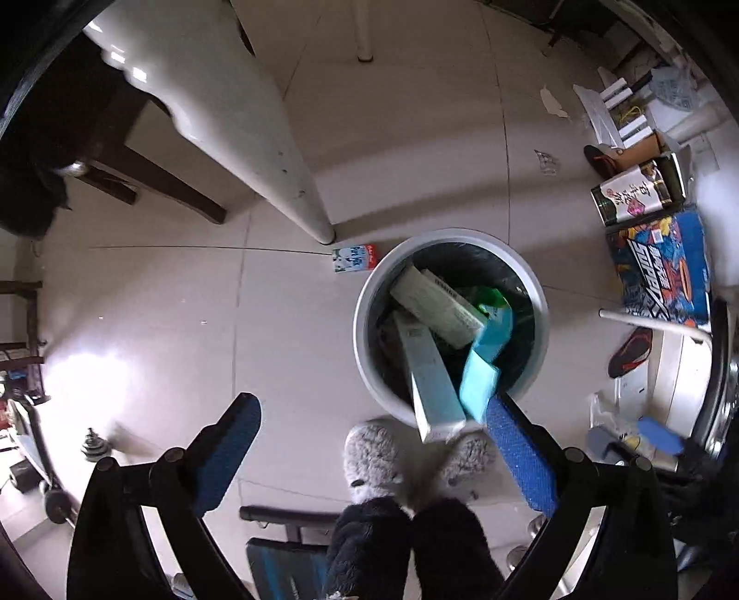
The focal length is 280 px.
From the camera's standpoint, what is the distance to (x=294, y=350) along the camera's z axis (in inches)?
23.25

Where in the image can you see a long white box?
[434, 305]

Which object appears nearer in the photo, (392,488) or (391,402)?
(391,402)

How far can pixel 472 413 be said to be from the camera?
0.277 m

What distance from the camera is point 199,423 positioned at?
0.602 metres

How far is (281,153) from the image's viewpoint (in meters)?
0.200

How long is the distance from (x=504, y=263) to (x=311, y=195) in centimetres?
25.8

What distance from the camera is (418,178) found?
0.575 metres

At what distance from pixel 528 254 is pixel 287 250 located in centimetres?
55.0

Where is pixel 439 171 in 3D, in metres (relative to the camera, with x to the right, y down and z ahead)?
(0.156, -0.323, 0.573)

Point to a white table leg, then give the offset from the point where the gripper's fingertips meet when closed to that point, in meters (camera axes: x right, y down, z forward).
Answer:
[296, 185], offset (-0.077, -0.168, 0.134)

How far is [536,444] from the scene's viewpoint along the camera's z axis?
7.8 centimetres

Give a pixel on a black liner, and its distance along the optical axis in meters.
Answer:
(522,325), 0.351 meters

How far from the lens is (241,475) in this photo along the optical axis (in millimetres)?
603

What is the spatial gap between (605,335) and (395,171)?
70.1 centimetres

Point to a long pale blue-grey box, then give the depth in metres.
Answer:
(434, 388), 0.309 metres

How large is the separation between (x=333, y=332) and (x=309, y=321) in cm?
5.6

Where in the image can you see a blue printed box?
(665, 273)

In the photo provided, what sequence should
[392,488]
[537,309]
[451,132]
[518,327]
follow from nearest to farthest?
[537,309] → [518,327] → [392,488] → [451,132]

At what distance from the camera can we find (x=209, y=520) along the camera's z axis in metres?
0.612

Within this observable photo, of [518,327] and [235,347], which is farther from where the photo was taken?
[235,347]

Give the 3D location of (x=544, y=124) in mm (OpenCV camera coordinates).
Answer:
(499, -542, 556)
